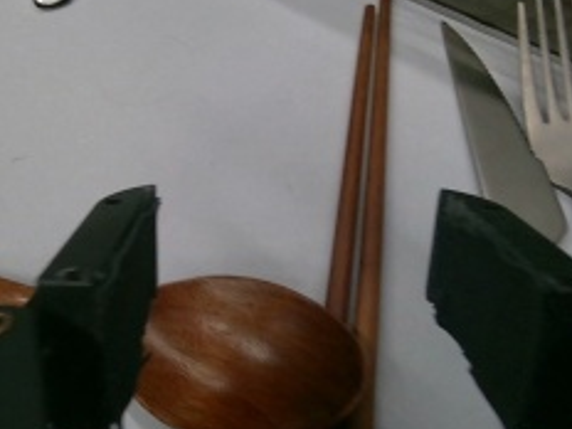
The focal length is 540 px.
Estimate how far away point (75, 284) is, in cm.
6.7
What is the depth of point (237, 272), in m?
0.160
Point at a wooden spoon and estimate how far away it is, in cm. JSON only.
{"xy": [235, 358], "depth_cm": 13.0}
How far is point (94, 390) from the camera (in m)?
0.070
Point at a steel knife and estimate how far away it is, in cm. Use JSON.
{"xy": [501, 136], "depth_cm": 17.3}
